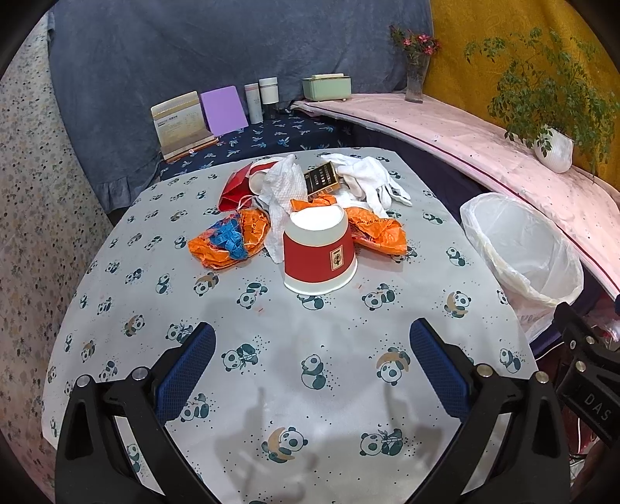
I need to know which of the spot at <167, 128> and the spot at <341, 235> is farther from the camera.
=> spot at <167, 128>
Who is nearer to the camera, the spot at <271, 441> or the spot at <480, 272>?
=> spot at <271, 441>
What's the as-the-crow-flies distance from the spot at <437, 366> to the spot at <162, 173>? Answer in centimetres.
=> 83.4
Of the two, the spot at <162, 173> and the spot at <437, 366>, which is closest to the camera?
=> spot at <437, 366>
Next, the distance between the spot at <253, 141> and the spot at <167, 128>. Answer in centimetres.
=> 39.1
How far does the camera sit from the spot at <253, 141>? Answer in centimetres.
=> 73.9
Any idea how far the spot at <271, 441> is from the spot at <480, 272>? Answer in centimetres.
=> 28.7
